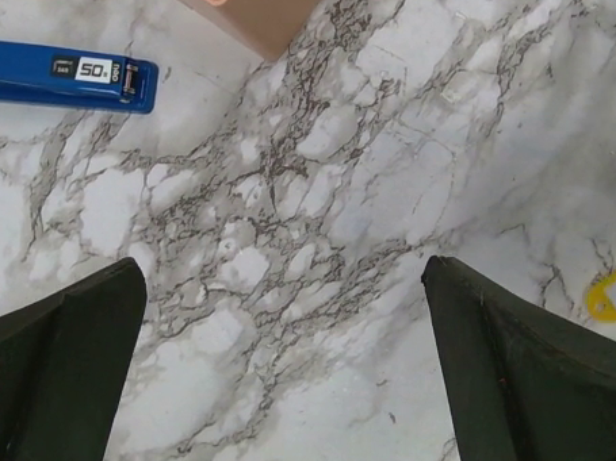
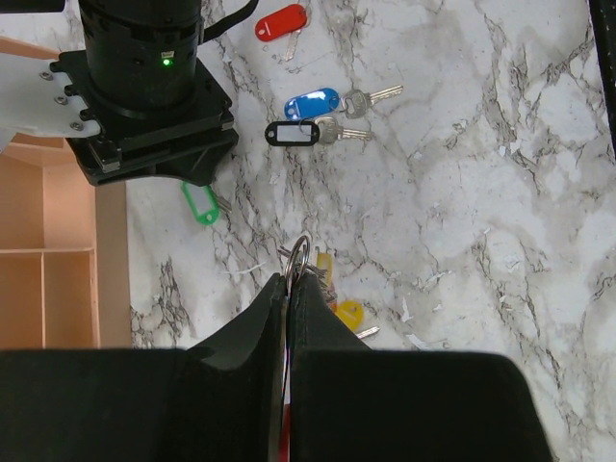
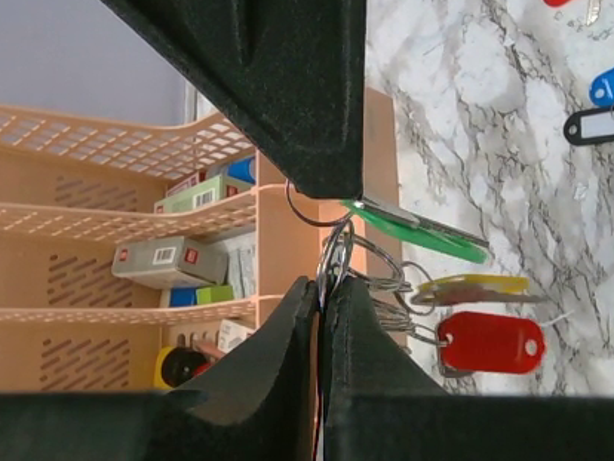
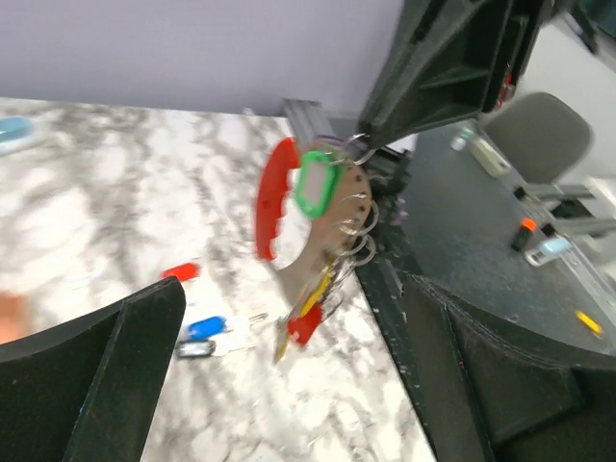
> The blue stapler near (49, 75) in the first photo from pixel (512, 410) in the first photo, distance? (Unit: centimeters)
29.6
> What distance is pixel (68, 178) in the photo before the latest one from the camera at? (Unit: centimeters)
59.9
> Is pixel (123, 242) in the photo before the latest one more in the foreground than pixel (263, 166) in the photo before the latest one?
no
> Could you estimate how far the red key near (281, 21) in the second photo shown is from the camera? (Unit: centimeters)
33.4
